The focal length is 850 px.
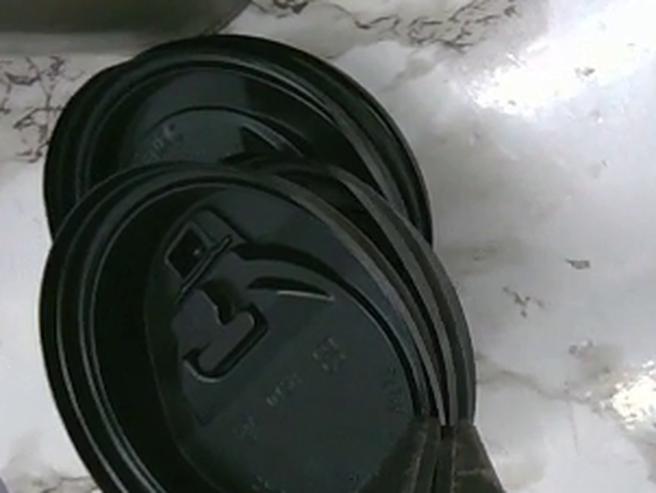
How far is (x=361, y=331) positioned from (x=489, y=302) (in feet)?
0.17

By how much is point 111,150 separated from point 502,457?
125 mm

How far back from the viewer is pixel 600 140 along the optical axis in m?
0.19

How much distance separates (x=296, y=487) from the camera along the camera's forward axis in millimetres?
195

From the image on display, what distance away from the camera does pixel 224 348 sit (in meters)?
0.19

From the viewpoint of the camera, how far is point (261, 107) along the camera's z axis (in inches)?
7.88

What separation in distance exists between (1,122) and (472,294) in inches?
5.91

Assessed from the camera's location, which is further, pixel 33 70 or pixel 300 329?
pixel 33 70

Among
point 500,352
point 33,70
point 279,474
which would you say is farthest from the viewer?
point 33,70

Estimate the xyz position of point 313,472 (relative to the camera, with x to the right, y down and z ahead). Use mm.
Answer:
(-3, 51, 192)

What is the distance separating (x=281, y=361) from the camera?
187 mm

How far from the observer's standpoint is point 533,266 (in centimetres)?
20.8

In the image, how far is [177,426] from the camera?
0.20 metres

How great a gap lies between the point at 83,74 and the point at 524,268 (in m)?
0.13

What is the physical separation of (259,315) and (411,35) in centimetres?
7.7

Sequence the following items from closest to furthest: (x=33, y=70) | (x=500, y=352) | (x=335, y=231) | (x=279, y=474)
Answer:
(x=335, y=231) < (x=279, y=474) < (x=500, y=352) < (x=33, y=70)

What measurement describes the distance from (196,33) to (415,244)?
0.09 meters

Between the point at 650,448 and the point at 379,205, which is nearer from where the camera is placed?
the point at 379,205

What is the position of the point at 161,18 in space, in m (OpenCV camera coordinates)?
(-0.037, -0.052, 0.212)

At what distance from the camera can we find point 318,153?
19.7 cm

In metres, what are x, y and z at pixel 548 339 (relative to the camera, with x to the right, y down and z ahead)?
(0.056, 0.024, 0.210)

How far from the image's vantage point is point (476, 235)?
0.21 m

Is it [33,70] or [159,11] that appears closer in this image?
[159,11]
